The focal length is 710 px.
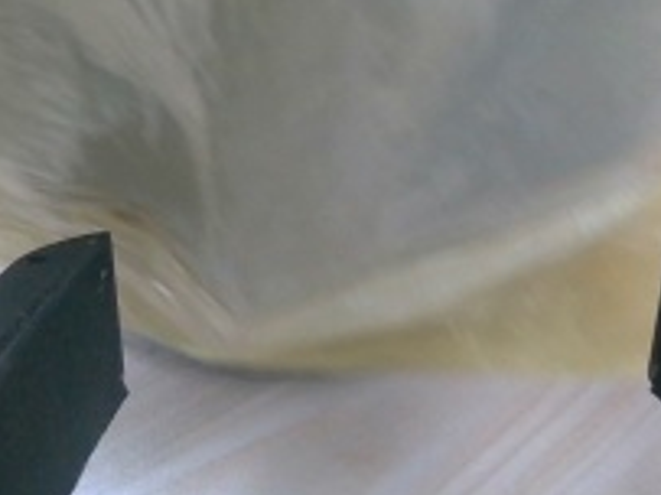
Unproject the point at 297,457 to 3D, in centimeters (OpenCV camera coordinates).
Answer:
(-0.8, 5.2, 17.7)

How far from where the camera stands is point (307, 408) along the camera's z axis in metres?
0.184

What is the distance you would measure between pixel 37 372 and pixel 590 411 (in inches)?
6.23

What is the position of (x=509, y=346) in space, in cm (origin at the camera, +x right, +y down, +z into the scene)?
(4.9, 2.7, 19.3)

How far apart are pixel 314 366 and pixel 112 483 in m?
0.057

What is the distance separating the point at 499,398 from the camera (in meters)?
0.192

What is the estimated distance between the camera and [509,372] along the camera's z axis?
195mm

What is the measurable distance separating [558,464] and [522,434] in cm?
1.1

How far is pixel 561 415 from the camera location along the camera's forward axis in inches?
7.54

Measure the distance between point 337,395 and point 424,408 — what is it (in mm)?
23

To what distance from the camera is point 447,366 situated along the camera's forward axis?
0.633ft

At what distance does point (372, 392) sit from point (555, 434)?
5.0 centimetres

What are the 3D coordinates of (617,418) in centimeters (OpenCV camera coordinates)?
(7.7, 4.6, 19.3)

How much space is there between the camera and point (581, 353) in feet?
0.640

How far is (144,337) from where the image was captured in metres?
0.184

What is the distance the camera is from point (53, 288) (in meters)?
0.082

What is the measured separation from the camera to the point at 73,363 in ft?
0.285
